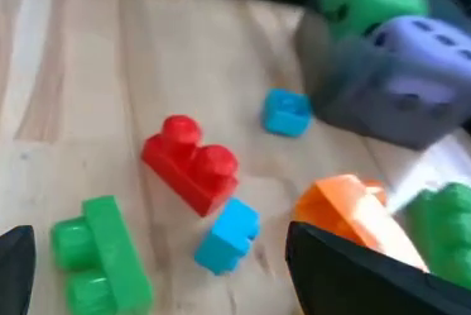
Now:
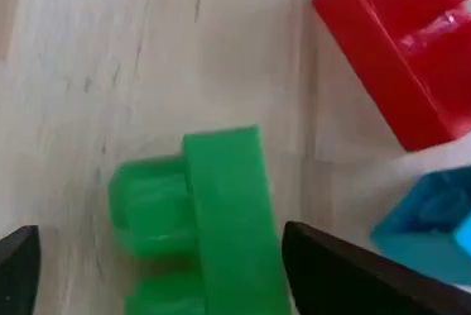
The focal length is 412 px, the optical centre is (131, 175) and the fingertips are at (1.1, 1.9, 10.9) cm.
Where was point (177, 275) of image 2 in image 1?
[89, 269]
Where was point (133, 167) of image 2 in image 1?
[60, 223]
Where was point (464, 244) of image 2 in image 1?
[217, 234]
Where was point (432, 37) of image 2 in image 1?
[191, 161]
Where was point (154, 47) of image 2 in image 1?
[64, 184]
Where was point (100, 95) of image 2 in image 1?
[39, 207]
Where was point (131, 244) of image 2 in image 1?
[63, 258]
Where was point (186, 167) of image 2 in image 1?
[85, 218]
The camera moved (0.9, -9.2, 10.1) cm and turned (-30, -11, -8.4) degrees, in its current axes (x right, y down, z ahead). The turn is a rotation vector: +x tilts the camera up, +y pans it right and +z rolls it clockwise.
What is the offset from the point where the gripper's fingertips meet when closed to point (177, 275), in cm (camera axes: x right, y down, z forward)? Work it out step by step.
Same point in image 1: (89, 269)
Lens distortion: small
Corrected for the turn = (89, 269) rotated by (30, 11, 8.4) degrees = (173, 47)
Parallax in y = 47 − 275 = -228 px
Pixels from centre = 47 − 175 = -128 px
Depth = (focal length × move down − pixels from centre × move ahead) / parallax = (412 × (-9.2) − (-128) × 10.1) / (-228) = (-3790.4 − (-1292.8)) / (-228) = -2497.6 / (-228) = 11.0 cm
Right of the camera = (x − centre x) × depth / focal length = (177 − 131) × 11.0 / 412 = 1.2 cm
Down from the camera = (y − centre y) × depth / focal length = (275 − 175) × 11.0 / 412 = 2.7 cm
From the fingertips = (right, down, depth) − fingertips = (1.2, 2.7, 11.0) − (1.1, 1.9, 10.9) = (0.1, 0.8, 0.1) cm
If I closed now, would that point be between the fingertips? yes
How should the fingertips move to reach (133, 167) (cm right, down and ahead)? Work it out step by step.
Same point in image 1: (60, 223)
Lens distortion: small
Corrected for the turn = (60, 223) rotated by (30, 11, 8.4) degrees = (149, -8)
Parallax in y = -8 − 167 = -175 px
Pixels from centre = -8 − 175 = -183 px
Depth = (focal length × move down − pixels from centre × move ahead) / parallax = (412 × (-9.2) − (-183) × 10.1) / (-175) = (-3790.4 − (-1848.3)) / (-175) = -1942.1 / (-175) = 11.1 cm
Right of the camera = (x − centre x) × depth / focal length = (133 − 131) × 11.1 / 412 = 0.1 cm
Down from the camera = (y − centre y) × depth / focal length = (167 − 175) × 11.1 / 412 = -0.2 cm
From the fingertips = (right, down, depth) − fingertips = (0.1, -0.2, 11.1) − (1.1, 1.9, 10.9) = (-1.0, -2.1, 0.2) cm
If I closed now, would that point be between the fingertips? no
